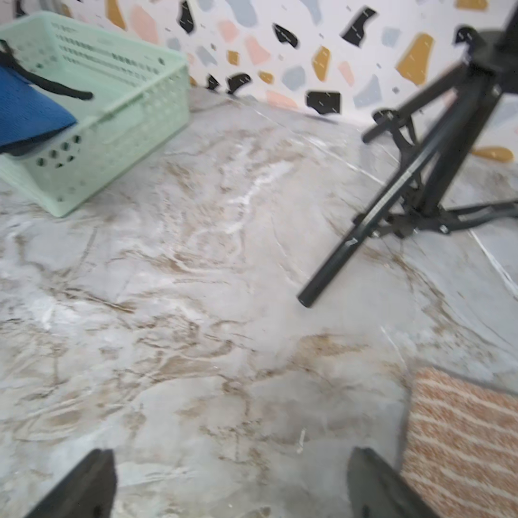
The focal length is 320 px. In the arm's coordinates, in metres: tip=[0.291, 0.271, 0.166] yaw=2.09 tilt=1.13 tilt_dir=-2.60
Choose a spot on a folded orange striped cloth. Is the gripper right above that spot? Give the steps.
Folded orange striped cloth: pixel (498, 467)
Where the gripper would land: (246, 512)
Gap right in the picture ~ 0.163 m
Gap up in the picture ~ 0.021 m
Picture right, in the arm's axes = (cos(yaw), sin(yaw)) = (cos(2.09), sin(2.09)) = (-0.496, 0.868)
Picture up, in the arm's axes = (-sin(yaw), cos(yaw)) = (-0.868, -0.496)
Move = gap right * picture right + gap up * picture up = 0.163 * (-0.496, 0.868) + 0.021 * (-0.868, -0.496) = (-0.099, 0.131) m
New position = tip + move = (0.291, 0.271) + (-0.099, 0.131) = (0.192, 0.402) m
Distance to move = sqrt((-0.099)**2 + 0.131**2) = 0.164 m
Lined up (within 0.02 m)? 0.164 >= 0.02, so no
